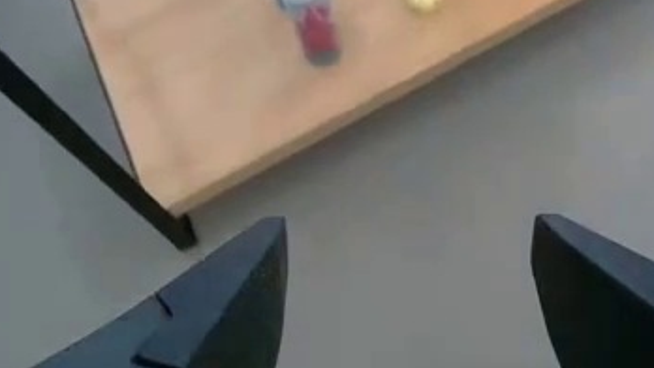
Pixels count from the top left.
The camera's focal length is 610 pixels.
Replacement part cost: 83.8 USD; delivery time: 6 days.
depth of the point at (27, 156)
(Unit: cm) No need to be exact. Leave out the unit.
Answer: 46
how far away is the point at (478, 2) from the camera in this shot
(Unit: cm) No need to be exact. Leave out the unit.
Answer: 37
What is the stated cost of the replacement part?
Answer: The stated cost of the replacement part is 83.8 USD.
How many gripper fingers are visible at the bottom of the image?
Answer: There are two gripper fingers visible.
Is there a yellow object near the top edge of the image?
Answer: Yes, there is.
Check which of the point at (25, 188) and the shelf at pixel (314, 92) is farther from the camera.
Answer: point at (25, 188)
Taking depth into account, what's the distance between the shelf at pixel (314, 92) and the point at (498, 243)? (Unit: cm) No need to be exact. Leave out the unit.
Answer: 14
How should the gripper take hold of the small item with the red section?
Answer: Gently, by its sides.
